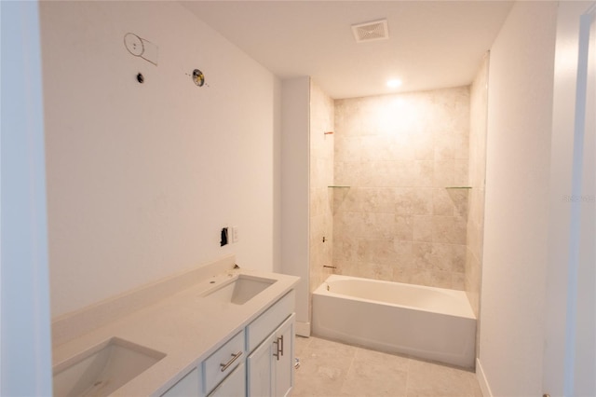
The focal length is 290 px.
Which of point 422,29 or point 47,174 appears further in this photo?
point 422,29

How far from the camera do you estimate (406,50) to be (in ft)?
7.21

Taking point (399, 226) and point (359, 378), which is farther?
point (399, 226)

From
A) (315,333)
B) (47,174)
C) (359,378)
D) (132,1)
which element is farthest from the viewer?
(315,333)

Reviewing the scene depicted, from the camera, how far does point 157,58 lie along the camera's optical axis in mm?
1533

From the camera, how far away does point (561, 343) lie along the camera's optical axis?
67cm

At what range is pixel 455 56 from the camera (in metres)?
2.29

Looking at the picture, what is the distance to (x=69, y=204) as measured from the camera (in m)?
1.17

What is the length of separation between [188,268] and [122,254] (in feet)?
1.44

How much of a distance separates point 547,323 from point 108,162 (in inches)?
65.5

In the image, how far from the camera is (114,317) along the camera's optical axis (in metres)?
1.31

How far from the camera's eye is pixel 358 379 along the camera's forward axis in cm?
230

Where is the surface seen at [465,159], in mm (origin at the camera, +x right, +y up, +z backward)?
(1734, 401, -3033)

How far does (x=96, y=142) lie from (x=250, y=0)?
1.10 meters

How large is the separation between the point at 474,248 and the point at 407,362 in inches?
45.3

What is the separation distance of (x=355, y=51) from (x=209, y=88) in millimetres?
1138

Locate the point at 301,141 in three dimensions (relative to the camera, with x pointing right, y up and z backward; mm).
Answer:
(31, 552, -2820)

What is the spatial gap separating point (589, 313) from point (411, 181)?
278 cm

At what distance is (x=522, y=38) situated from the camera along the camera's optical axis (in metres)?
1.46

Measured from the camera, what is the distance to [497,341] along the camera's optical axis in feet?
5.95

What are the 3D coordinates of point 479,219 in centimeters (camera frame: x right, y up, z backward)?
(149, -17, -240)

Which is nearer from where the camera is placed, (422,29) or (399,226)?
(422,29)

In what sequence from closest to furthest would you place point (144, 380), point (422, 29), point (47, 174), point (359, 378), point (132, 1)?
point (144, 380)
point (47, 174)
point (132, 1)
point (422, 29)
point (359, 378)
